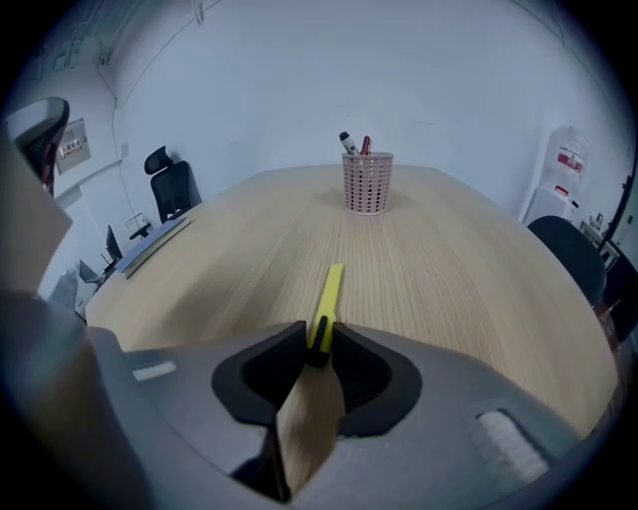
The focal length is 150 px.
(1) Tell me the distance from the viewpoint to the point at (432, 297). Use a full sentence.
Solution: From the lens, the point at (432, 297) is about 11.6 centimetres away.
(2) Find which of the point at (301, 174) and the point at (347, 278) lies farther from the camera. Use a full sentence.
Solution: When the point at (301, 174) and the point at (347, 278) are compared by camera distance, the farther is the point at (301, 174).
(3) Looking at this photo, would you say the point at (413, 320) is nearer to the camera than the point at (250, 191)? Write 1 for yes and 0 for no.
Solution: 1
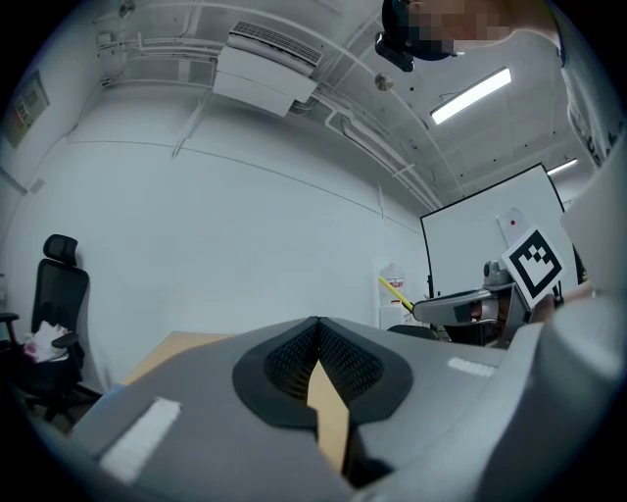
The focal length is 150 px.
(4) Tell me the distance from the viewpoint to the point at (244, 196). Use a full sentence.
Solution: From the lens, the point at (244, 196) is about 104.5 centimetres away.
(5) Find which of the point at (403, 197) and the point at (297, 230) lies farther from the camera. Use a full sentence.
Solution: When the point at (403, 197) and the point at (297, 230) are compared by camera distance, the farther is the point at (403, 197).
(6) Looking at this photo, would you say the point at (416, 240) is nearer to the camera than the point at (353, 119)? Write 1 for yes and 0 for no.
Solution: 0
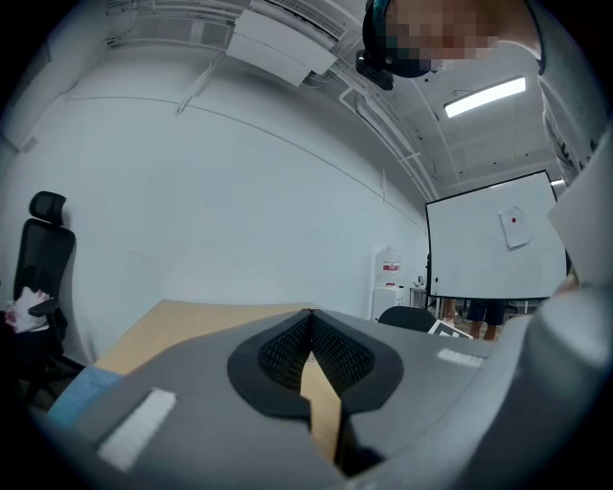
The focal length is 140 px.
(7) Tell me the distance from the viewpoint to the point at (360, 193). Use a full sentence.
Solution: From the lens, the point at (360, 193) is about 159.7 centimetres away.
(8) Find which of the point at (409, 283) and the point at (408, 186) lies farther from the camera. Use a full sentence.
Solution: When the point at (409, 283) and the point at (408, 186) are compared by camera distance, the farther is the point at (408, 186).
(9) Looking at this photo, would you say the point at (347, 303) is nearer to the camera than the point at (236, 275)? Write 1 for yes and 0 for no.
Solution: 0
